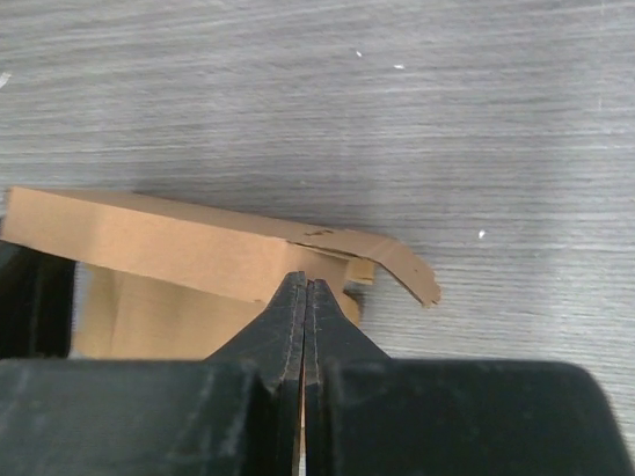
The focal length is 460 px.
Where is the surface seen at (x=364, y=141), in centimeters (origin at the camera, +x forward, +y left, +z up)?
(22.8, -2.4, 4.8)

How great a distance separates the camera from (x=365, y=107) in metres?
0.23

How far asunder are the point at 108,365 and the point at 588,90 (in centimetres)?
22.8

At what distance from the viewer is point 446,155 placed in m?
0.22

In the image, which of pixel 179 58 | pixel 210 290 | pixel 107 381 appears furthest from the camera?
pixel 179 58

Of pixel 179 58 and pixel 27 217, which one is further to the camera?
pixel 179 58

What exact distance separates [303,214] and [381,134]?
0.06m

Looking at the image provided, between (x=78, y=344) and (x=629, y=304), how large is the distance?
300 mm

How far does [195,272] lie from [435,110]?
0.448 feet

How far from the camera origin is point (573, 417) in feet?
0.11

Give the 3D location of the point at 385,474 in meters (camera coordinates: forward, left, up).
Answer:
(0.030, -0.005, -0.016)

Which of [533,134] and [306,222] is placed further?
[306,222]

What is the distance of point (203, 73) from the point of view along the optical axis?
24.9 cm

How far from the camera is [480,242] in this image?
21.7 centimetres

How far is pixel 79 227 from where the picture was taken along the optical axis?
0.574 feet

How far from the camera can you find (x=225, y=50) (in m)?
0.24

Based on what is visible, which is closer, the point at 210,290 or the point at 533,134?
the point at 210,290

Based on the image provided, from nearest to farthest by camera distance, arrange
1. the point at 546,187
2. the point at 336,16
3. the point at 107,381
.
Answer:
the point at 107,381 → the point at 546,187 → the point at 336,16

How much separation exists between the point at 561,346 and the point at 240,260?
154mm

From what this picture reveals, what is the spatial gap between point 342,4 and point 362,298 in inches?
5.89

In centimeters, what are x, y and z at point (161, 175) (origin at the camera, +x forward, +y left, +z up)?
(26.0, 9.0, 3.6)

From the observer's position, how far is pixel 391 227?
227 mm

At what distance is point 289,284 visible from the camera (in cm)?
13.6
